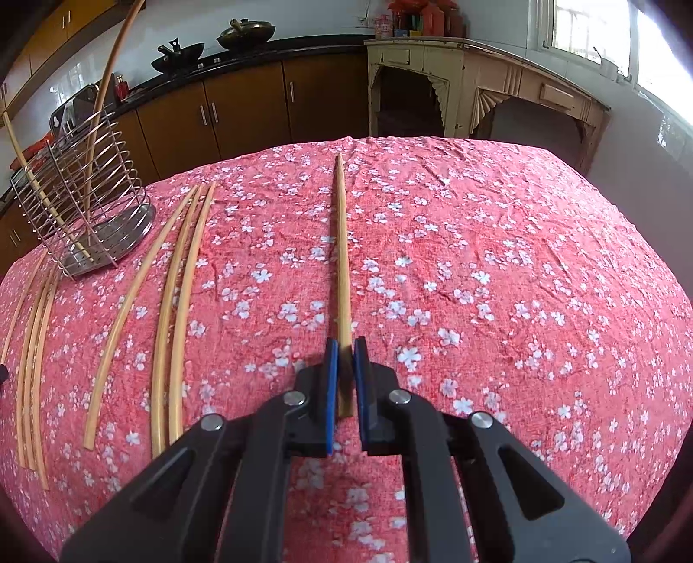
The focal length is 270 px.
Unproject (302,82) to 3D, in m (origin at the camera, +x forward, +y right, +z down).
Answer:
(0.956, -0.198, -0.914)

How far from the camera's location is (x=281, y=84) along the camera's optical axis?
936 millimetres

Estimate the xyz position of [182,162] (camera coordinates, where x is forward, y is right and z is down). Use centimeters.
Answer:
(106.3, -82.7, -60.8)

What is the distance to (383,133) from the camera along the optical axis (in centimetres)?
101.0

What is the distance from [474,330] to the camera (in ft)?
0.43

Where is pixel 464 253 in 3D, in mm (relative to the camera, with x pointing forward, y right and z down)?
(170, 82, -20)

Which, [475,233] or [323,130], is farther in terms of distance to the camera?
[323,130]

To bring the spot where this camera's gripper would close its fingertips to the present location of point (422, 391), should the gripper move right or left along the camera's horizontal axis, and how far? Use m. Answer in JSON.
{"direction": "right", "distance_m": 0.034}

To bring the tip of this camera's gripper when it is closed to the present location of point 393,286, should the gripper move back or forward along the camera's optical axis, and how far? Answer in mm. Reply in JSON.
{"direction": "forward", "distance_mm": 24}

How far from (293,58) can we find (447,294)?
1255 mm

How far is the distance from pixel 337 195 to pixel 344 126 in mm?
1207

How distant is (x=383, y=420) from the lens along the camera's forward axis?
71 mm

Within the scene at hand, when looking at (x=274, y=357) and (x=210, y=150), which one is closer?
(x=274, y=357)

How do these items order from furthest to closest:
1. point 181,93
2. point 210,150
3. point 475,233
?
1. point 210,150
2. point 181,93
3. point 475,233

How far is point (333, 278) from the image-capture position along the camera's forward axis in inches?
6.22

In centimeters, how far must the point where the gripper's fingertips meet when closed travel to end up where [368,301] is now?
3.4

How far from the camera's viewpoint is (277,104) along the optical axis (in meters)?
1.01

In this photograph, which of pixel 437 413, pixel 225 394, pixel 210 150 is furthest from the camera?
pixel 210 150

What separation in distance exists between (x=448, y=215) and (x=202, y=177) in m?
0.26

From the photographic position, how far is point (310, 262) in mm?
167

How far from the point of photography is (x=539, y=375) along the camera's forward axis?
0.11 meters

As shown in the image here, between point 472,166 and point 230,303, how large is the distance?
0.948 feet

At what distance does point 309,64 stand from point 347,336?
49.98 inches

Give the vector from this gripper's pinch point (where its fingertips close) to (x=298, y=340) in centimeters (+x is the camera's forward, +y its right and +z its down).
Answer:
(0.3, -2.5, -0.7)

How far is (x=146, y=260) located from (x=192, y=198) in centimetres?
8.8

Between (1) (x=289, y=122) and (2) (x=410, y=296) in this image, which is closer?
(2) (x=410, y=296)

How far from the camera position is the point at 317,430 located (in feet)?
0.22
